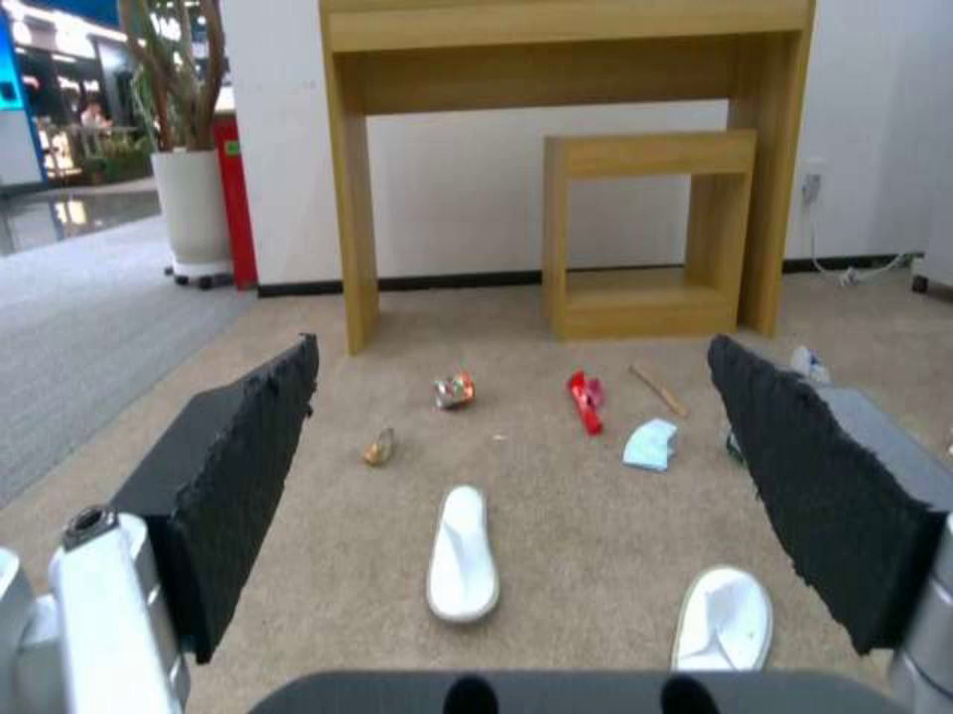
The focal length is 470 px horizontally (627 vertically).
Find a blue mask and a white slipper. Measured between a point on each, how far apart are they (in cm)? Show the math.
Blue mask: at (651, 442), depth ≈ 99.4 cm
White slipper: at (463, 555), depth ≈ 73.6 cm
Offset in the image plane ≈ 40.1 cm
Depth offset = 99.4 − 73.6 = 25.8 cm
Straight-line distance = √(offset in the image plane² + depth offset²) = √(40.1² + 25.8²) = 47.7 cm
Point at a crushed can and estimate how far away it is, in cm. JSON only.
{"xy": [455, 390], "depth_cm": 120.1}
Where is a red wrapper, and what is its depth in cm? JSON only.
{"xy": [586, 401], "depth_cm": 115.7}
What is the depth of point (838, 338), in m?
1.49
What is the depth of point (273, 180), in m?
2.00
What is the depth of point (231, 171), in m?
2.11
